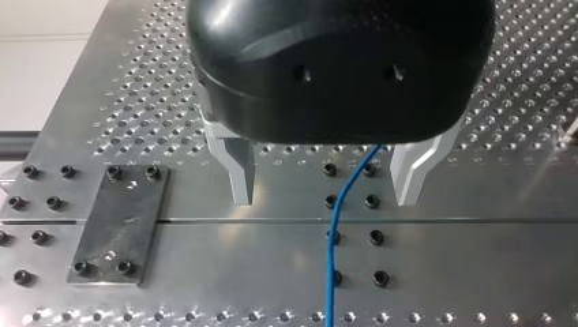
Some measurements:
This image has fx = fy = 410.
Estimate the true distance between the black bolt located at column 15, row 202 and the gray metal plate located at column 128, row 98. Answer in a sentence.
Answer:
The gray metal plate located at column 128, row 98 lies at a distance from the black bolt located at column 15, row 202 of about 13.1 cm.
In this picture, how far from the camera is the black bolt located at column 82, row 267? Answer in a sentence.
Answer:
The camera sees the black bolt located at column 82, row 267 at a depth of 27.9 cm.
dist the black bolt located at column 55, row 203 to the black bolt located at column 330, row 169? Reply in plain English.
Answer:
Straight-line distance, the black bolt located at column 55, row 203 to the black bolt located at column 330, row 169: 21.2 cm.
